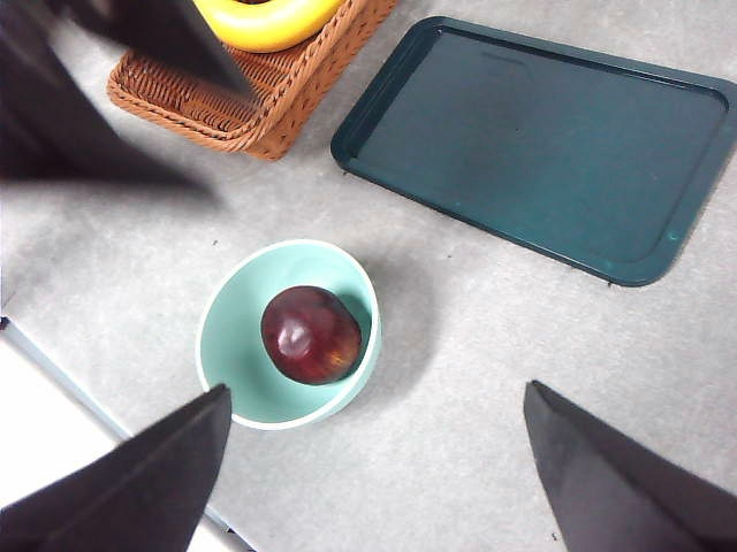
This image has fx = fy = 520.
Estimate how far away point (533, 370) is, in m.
0.315
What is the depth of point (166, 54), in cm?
18.0
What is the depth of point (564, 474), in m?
0.101
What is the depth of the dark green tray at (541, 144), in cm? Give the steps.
True size ≈ 26.9 cm
Edges: (385, 64), (708, 198)
Size in the image = √((708 − 385)² + (198 − 64)²) = 350 px
Depth = focal length × true size / size in the image = 520 × 26.9 / 350 = 40.0 cm
